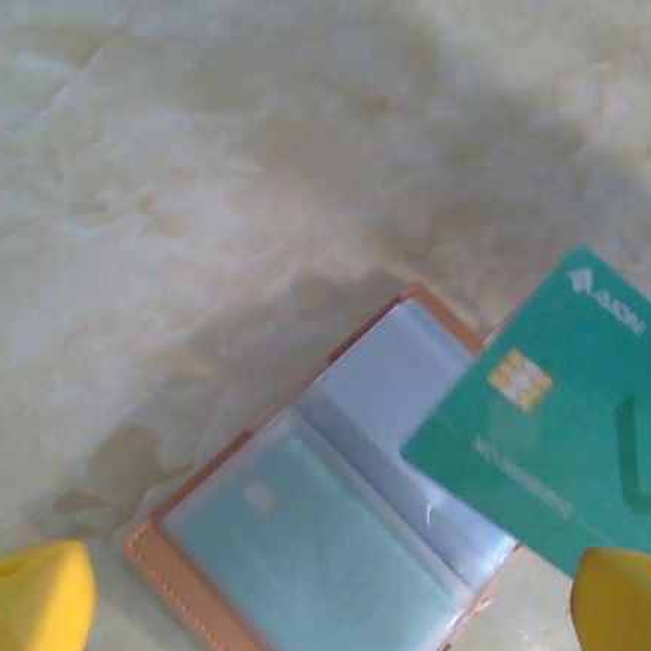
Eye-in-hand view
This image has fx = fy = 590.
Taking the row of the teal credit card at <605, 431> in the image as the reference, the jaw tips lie below it.
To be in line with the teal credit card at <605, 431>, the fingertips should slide 5.5cm right.
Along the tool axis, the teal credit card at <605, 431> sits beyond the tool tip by 3.0cm.
